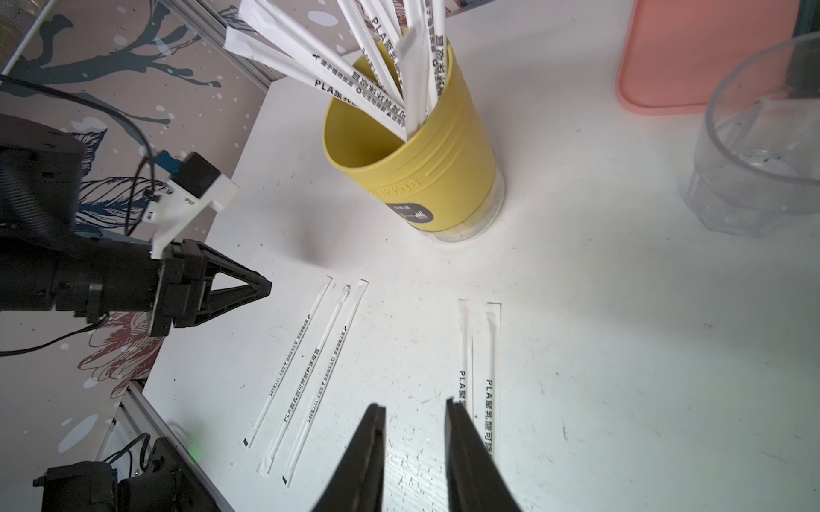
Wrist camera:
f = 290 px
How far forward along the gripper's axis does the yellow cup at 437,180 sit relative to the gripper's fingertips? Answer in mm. Approx. 152 mm
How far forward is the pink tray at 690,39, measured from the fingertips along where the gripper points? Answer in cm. Approx. 25.4 cm
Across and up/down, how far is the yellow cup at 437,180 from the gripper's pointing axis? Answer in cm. Right by 1.7 cm, then up by 3.7 cm
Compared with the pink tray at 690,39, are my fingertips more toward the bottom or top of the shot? Bottom
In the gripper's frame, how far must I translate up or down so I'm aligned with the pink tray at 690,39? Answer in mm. Up by 134 mm
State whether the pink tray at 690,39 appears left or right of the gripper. Right
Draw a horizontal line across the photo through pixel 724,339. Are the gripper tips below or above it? Below
